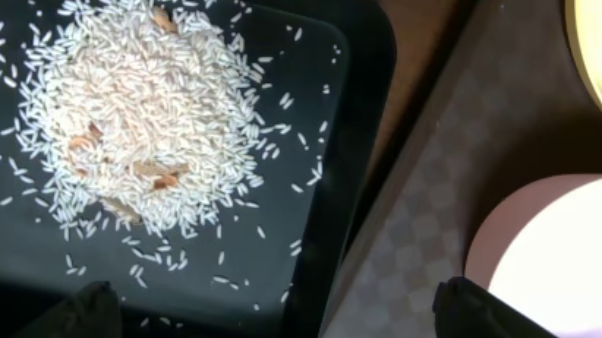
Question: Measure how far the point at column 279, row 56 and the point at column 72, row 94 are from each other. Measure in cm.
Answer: 9.4 cm

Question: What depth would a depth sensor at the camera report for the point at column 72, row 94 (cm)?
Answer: 20.4 cm

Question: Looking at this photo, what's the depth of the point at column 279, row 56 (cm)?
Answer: 21.7 cm

